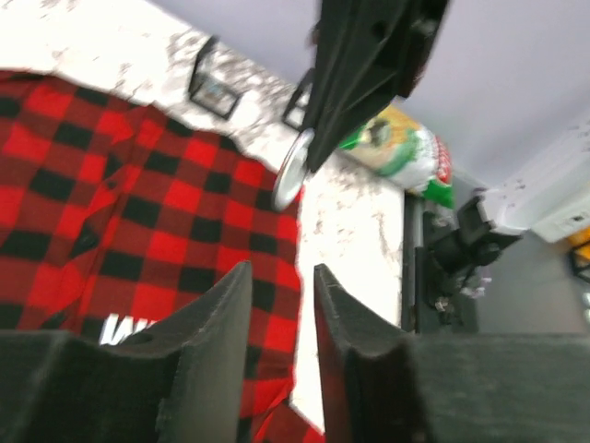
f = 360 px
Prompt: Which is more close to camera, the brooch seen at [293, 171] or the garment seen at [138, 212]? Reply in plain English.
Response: Pretty sure it's the brooch.

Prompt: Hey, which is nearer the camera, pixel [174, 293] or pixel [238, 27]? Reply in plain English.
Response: That's pixel [174, 293].

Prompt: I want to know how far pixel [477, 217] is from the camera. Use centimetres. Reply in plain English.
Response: Roughly 53.1 cm from the viewpoint.

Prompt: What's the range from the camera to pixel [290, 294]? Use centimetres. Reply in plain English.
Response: Pixel [290, 294] sits about 44.4 cm away.

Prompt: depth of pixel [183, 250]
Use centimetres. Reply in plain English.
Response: Somewhere near 41.9 cm.

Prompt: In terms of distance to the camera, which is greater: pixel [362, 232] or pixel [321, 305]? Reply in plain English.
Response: It's pixel [362, 232].

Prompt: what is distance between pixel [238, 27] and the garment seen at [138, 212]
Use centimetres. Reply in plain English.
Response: Best guess: 44.5 cm.

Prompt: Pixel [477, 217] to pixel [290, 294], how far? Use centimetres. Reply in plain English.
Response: 30.4 cm or so.

